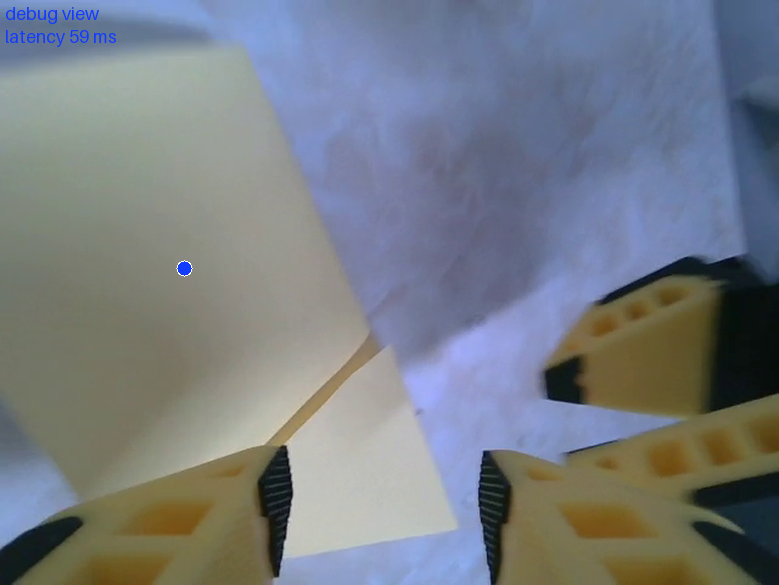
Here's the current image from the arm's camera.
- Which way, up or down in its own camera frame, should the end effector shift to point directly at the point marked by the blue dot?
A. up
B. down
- A. up
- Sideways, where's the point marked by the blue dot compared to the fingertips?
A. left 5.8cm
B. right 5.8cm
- A. left 5.8cm
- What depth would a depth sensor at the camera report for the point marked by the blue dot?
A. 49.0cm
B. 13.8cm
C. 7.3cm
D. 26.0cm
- B. 13.8cm
